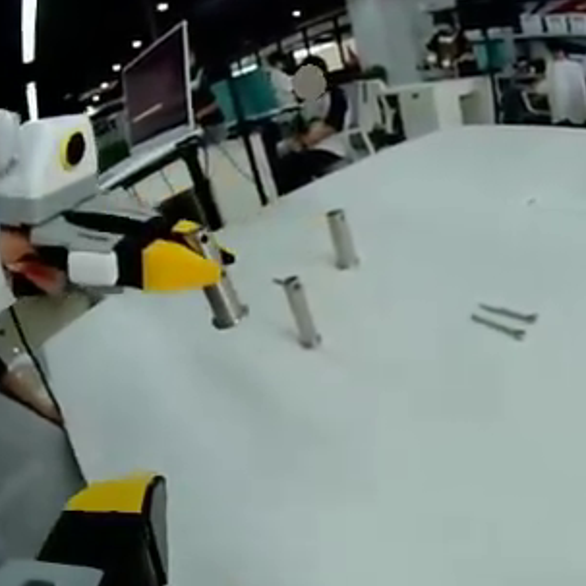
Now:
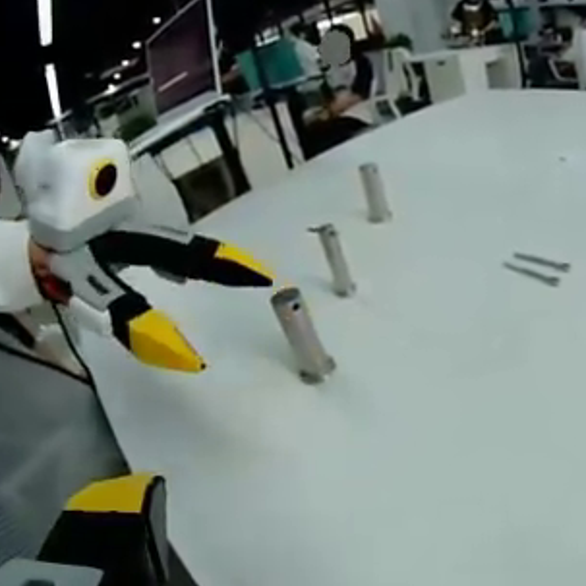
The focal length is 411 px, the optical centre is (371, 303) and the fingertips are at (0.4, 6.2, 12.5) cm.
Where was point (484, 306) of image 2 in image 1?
[450, 359]
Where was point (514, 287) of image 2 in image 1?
[480, 339]
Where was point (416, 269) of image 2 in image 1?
[382, 320]
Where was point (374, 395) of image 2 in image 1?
[343, 440]
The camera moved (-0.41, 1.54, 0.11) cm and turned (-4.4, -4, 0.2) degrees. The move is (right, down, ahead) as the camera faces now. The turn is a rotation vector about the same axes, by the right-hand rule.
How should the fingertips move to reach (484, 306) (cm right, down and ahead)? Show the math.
Same point in image 1: (450, 359)
Lens distortion: small
With the camera's turn undone = (450, 359) rotated by (4.4, 4, -0.2) degrees = (480, 327)
Disparity in y = 327 - 306 = 21 px
Pixels from centre = 327 - 303 = 24 px
Depth = (focal length * move down - pixels from centre * move ahead) / disparity = (411 * 1.54 - 24 * 0.11) / 21 = (632.94 - 2.64) / 21 = 630.3 / 21 = 30.0 cm
Right of the camera ≈ 8.5 cm
Down from the camera ≈ 0.3 cm
Offset = (right, down, depth) - fingertips = (8.5, 0.3, 30.0) - (0.4, 6.2, 12.5) = (8.1, -5.9, 17.5) cm
Would closing now pinch that exact spot? no
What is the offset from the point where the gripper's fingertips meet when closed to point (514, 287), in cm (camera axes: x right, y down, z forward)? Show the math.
Same point in image 1: (480, 339)
Lens distortion: too large to triangulate
Depth ≈ 30.1 cm
Right of the camera ≈ 10.9 cm
Down from the camera ≈ -1.2 cm
Offset = (right, down, depth) - fingertips = (10.9, -1.2, 30.1) - (0.4, 6.2, 12.5) = (10.5, -7.4, 17.6) cm
Would closing now pinch that exact spot? no
